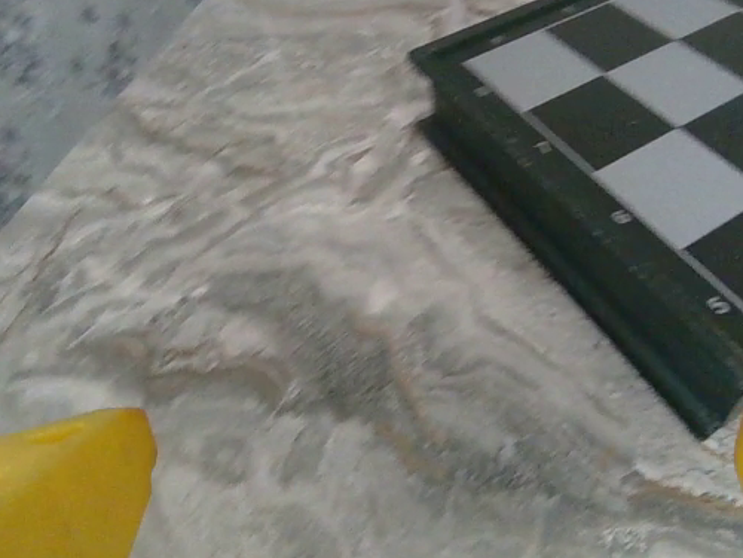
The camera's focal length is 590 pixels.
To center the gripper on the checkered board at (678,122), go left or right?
Right.
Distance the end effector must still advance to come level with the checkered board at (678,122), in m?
0.14 meters.
